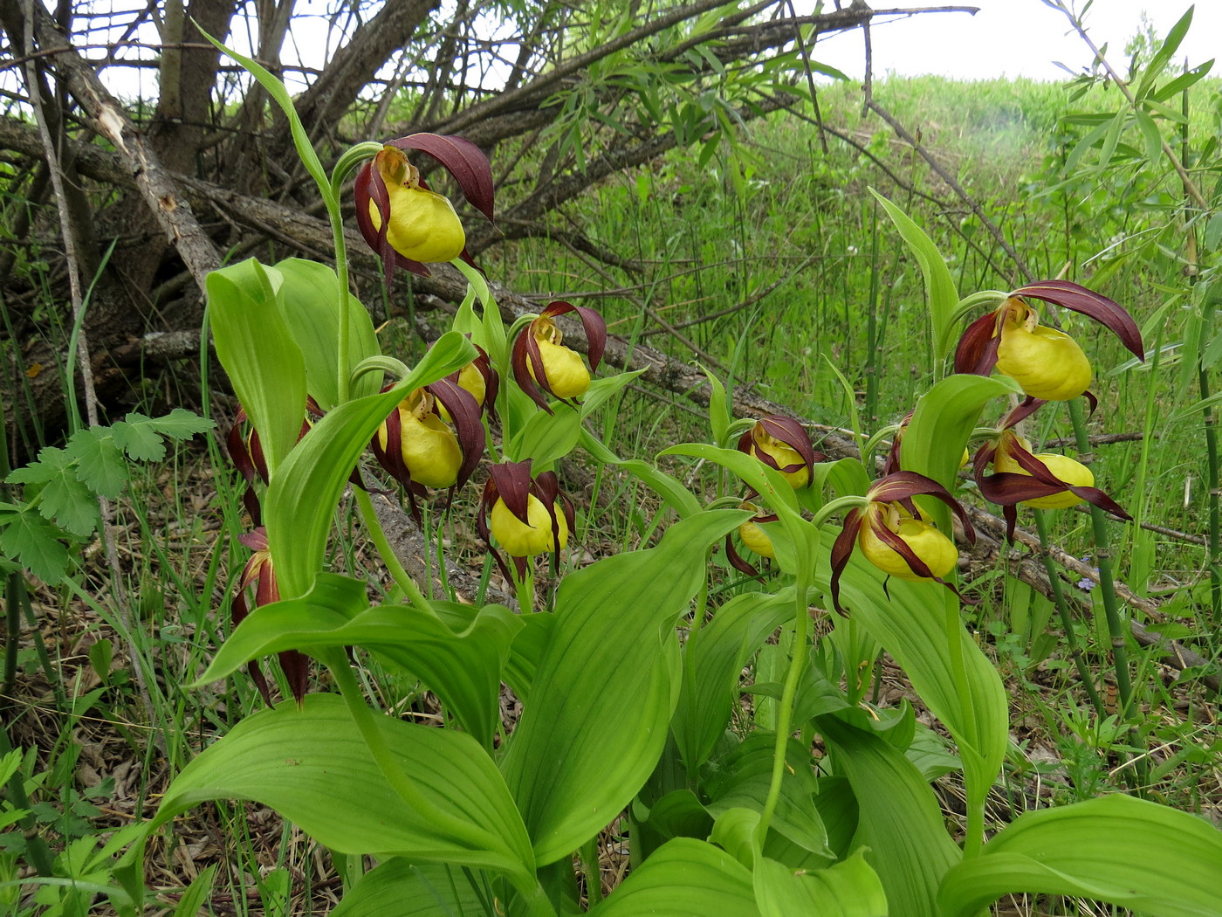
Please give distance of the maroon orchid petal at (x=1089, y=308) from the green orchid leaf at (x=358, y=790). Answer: A straight line from the maroon orchid petal at (x=1089, y=308) to the green orchid leaf at (x=358, y=790) would be 347 millimeters long.
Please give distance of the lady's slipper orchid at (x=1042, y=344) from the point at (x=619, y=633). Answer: A straight line from the lady's slipper orchid at (x=1042, y=344) to the point at (x=619, y=633) would be 213 millimeters long.
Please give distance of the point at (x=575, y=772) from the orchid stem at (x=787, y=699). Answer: A straight line from the point at (x=575, y=772) to the orchid stem at (x=787, y=699) would be 100 millimeters long.
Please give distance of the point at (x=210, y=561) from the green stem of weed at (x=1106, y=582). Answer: A straight line from the point at (x=210, y=561) to the green stem of weed at (x=1106, y=582) would be 634 millimeters long.
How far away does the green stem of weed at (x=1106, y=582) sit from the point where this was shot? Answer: In this image, the depth of the green stem of weed at (x=1106, y=582) is roughly 555 millimeters.
